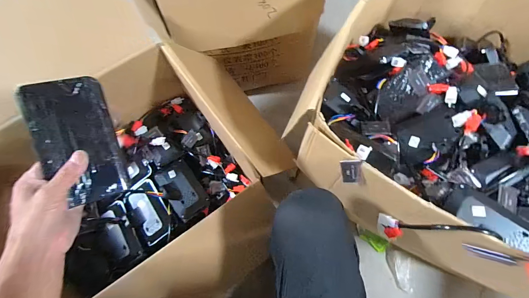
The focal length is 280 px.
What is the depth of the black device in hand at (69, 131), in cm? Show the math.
Opposite edges: (54, 80), (95, 202)
True size ≈ 16.9 cm
Size in pixels = √((95 - 54)² + (202 - 80)²) = 129 px
Depth = focal length · true size / size in pixels = 280 · 16.9 / 129 = 36.7 cm
